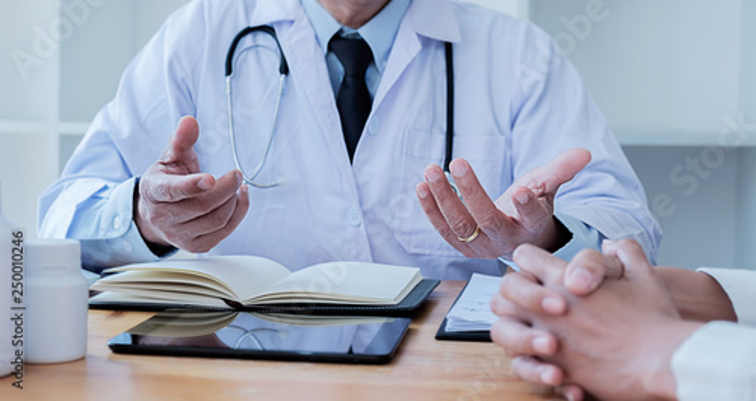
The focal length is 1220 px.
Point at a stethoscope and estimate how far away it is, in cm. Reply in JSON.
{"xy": [280, 93], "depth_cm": 140.4}
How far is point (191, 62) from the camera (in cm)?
144.4
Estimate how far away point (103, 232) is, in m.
1.269
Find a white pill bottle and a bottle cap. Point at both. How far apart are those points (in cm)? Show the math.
White pill bottle: pixel (55, 301), depth ≈ 87.0 cm
Bottle cap: pixel (53, 254), depth ≈ 87.1 cm
Gap across the image ≈ 3.3 cm
Depth gap = 87.1 − 87.0 = 0.1 cm
Distance = √(gap across the image² + depth gap²) = √(3.3² + 0.1²) = 3.3 cm
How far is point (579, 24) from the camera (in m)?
1.811
